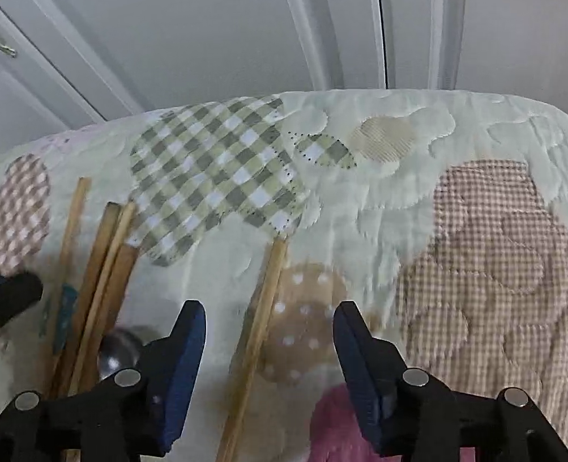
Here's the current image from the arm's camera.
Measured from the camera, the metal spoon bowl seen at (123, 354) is 131 mm away.
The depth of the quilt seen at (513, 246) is 123 mm.
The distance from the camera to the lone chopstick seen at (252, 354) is 136 mm.
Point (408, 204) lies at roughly 142 mm from the camera.
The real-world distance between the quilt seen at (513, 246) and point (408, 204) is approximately 50 mm.
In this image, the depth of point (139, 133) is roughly 202 mm.
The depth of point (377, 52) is 387 mm.
